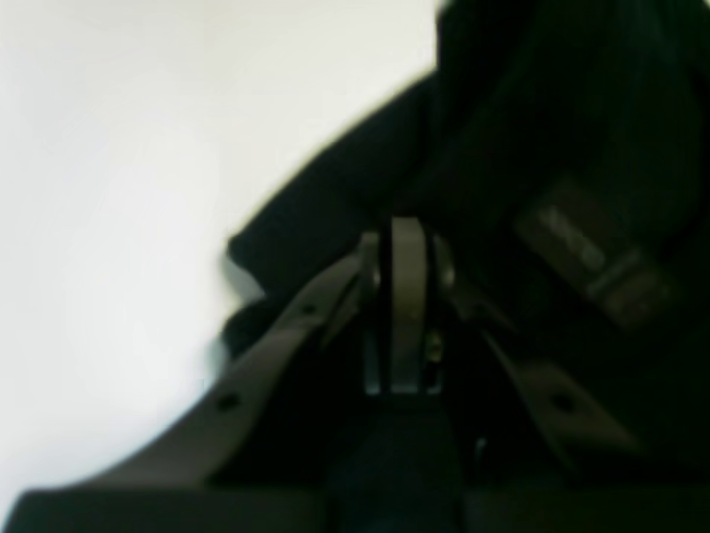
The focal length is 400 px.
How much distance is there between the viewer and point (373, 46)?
13.9 cm

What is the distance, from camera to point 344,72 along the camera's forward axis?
0.140 meters

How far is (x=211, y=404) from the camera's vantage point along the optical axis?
64 millimetres

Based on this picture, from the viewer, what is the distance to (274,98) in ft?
0.461

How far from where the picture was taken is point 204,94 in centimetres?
14.1

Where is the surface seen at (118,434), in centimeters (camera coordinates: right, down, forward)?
(-7.7, 5.5, 14.1)

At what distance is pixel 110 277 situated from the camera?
0.463 ft

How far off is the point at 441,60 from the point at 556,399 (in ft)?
0.390

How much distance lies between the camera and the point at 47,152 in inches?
5.60

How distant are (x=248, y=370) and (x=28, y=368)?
113 mm

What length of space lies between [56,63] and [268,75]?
0.225 feet

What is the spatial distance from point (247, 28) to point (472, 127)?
83 mm

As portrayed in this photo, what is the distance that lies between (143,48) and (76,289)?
8.3 centimetres

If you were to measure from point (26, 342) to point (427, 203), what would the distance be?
137 millimetres

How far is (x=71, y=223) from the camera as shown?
5.58 inches

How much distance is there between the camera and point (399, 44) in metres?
0.139

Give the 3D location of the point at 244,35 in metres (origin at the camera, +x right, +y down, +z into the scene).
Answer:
(-0.037, -0.078, 0.141)

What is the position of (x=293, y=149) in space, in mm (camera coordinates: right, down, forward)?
(-20, -40, 140)
